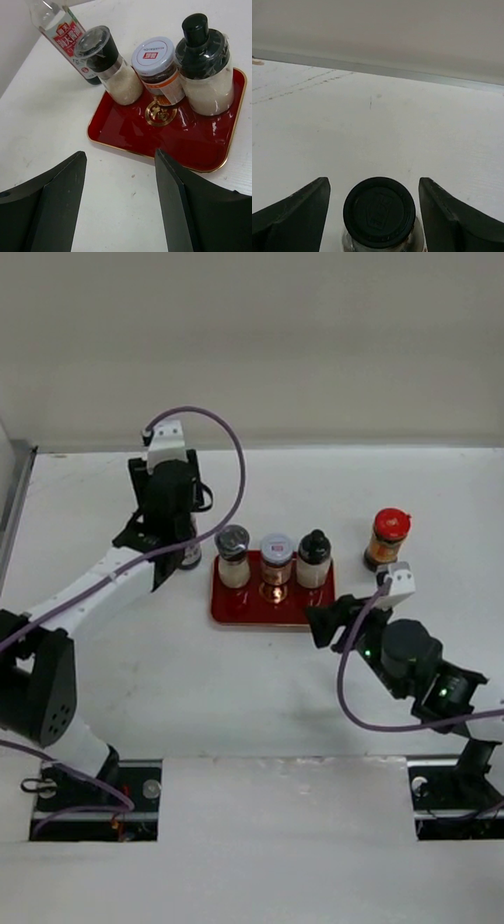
measured depth of the black cap at pixel (378, 212) = 111 millimeters.
